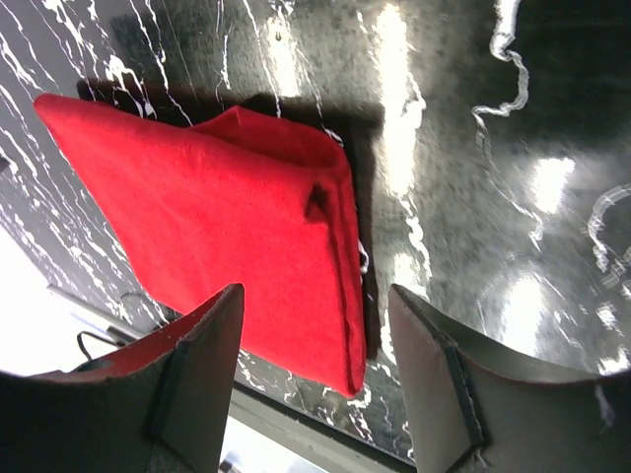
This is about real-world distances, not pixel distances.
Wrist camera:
Tell me the distance between pixel <540, 232> and pixel <515, 77>. Answer in a sentence.

Measured point to point, pixel <540, 232> and pixel <515, 77> are 2.7 inches apart.

Camera-wise, pixel <255, 285> or pixel <515, 77>, which is closer? Answer in a sentence.

Of pixel <515, 77> and pixel <255, 285>, the one nearer the lens is pixel <515, 77>.

Pixel <532, 96> vs pixel <137, 114>, which is nearer the lens? Answer in a sentence.

Of pixel <532, 96> and pixel <137, 114>, the one in front from the camera's view is pixel <532, 96>.

Please tell me the depth of pixel <540, 232> as seen from the camera. Answer in a sentence.

From the lens, pixel <540, 232> is about 6.6 inches away.

